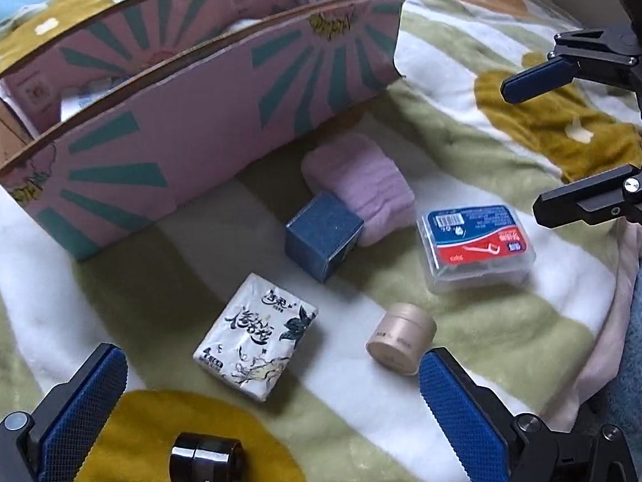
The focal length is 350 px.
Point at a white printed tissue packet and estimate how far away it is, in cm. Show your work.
Pixel: (253, 338)
Endpoints: (220, 315), (291, 357)
Span in the image = sqrt((291 - 220)**2 + (357 - 315)**2) = 82 px
Actual span ~ 4.5 cm
Distance = focal length * actual span / span in the image = 350 * 4.5 / 82 = 19.2 cm
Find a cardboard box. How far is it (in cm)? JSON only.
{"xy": [209, 96], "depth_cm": 18.6}
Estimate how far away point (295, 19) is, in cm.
17.7
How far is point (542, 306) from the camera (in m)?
0.182
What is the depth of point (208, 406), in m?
0.186
